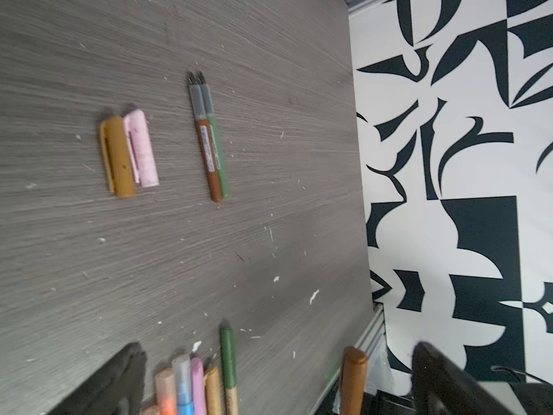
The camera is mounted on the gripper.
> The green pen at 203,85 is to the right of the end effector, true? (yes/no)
No.
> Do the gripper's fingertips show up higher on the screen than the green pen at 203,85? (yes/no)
No.
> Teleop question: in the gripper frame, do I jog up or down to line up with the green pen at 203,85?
Up.
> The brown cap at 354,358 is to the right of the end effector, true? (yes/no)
Yes.
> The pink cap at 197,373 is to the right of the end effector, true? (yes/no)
No.
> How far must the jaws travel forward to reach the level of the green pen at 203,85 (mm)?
About 240 mm.
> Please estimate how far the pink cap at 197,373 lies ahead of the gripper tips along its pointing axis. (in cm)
About 9.9 cm.
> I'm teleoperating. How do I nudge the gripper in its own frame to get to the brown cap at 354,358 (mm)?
Right: 46 mm; down: 57 mm; forward: 41 mm.
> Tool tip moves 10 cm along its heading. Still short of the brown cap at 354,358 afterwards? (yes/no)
No.
